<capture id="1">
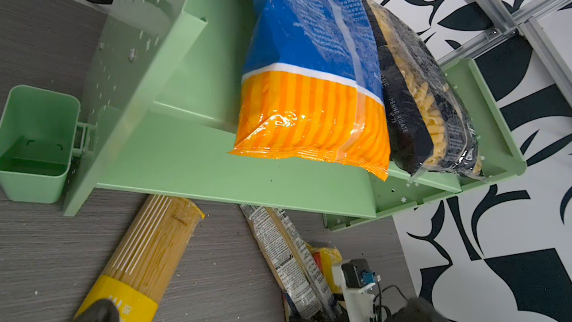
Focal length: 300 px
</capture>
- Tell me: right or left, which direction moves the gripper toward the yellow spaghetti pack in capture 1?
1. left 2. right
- 1
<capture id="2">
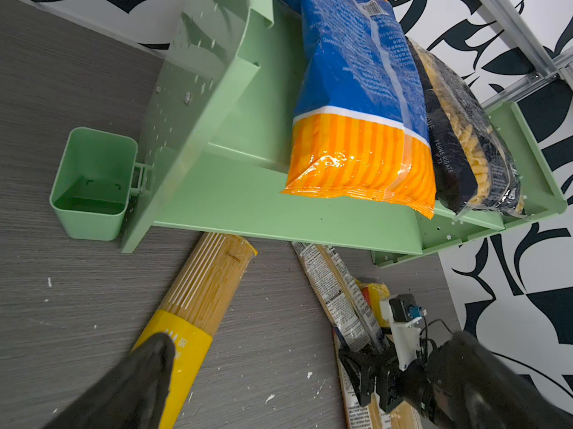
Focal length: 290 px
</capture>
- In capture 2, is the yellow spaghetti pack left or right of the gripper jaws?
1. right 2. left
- 2
